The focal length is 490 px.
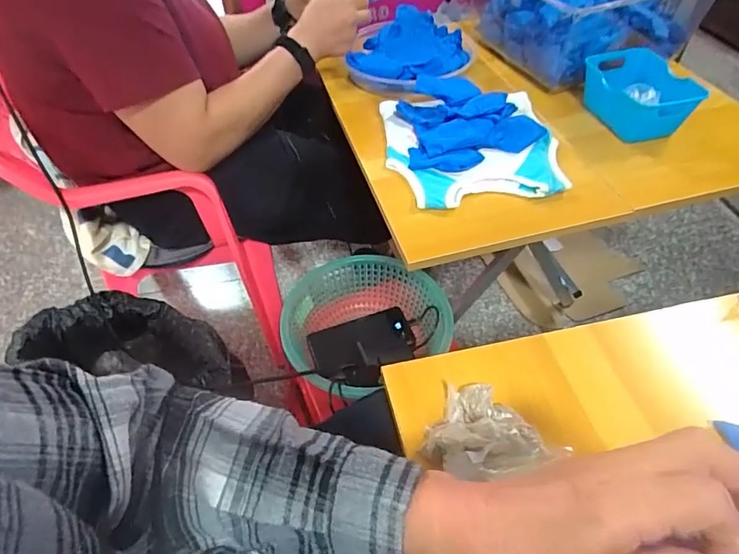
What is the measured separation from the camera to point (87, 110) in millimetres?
642

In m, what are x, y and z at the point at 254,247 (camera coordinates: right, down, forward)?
(-0.216, -0.055, 0.906)

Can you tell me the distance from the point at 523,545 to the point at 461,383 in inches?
10.01

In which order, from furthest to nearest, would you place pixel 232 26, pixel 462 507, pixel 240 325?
1. pixel 240 325
2. pixel 232 26
3. pixel 462 507

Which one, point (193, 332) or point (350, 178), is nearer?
point (193, 332)

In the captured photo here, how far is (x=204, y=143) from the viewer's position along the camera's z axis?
2.311 feet

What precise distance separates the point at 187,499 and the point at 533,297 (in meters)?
1.041

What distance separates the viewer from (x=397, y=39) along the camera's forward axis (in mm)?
900

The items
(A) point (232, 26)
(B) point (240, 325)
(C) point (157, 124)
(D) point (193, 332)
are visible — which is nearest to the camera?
(C) point (157, 124)

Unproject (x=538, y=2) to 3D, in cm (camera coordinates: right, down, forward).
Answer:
(26.1, -42.7, 77.1)

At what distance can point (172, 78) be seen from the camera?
613mm

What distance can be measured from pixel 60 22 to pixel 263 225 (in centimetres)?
41.2

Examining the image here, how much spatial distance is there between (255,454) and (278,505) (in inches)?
1.31

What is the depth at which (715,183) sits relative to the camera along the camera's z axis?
0.642m

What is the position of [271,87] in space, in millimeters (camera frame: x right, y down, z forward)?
(-148, -284, 720)

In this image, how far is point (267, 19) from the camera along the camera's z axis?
0.867 meters

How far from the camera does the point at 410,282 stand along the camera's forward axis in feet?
2.540

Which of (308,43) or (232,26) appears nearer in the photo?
(308,43)

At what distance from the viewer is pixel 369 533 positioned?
0.256 m

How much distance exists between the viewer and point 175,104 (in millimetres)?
629

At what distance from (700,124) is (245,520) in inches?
30.68

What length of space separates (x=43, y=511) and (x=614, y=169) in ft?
2.319
